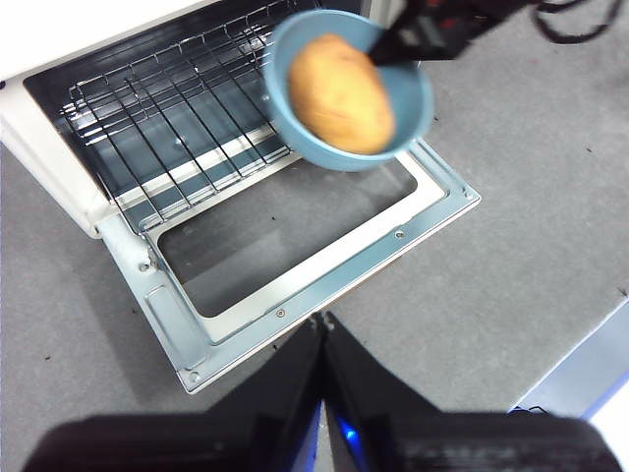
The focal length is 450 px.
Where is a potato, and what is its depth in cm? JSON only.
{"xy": [339, 100], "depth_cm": 33.2}
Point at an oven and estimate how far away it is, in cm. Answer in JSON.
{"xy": [201, 274], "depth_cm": 40.3}
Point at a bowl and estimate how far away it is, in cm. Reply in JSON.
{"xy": [405, 81], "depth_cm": 36.0}
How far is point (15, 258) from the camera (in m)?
0.404
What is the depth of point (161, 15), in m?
0.258
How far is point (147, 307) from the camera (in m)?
0.337
